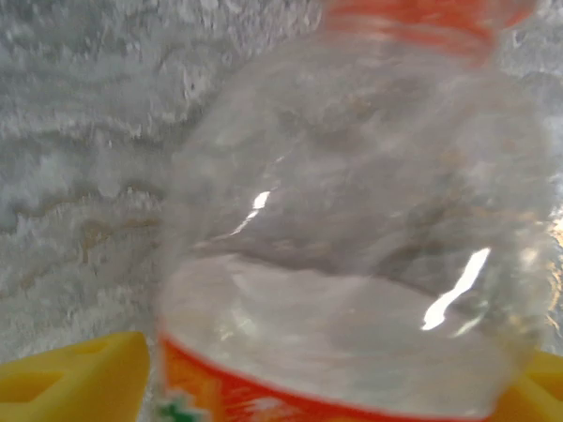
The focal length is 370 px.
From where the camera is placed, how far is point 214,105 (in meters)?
0.08

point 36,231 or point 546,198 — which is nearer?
point 546,198

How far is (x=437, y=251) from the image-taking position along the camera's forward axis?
3.37 inches

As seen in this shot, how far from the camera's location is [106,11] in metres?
0.08

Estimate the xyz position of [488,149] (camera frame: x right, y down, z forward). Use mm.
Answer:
(44, -13, 77)

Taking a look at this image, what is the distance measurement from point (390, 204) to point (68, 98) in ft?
0.26

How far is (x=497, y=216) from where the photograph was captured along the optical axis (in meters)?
0.08

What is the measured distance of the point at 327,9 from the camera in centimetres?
7.4

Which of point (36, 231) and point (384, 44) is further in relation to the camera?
point (36, 231)

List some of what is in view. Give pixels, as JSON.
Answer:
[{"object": "clear plastic bottle", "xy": [361, 223]}]

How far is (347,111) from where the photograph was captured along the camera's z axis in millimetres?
79

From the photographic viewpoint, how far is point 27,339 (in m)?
0.12

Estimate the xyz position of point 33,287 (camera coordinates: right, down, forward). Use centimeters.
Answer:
(-7.2, 2.2, 10.8)

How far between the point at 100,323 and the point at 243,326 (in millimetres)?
48

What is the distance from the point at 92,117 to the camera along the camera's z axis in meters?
0.09

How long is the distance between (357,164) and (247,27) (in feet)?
0.12

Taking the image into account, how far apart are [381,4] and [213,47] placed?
36mm
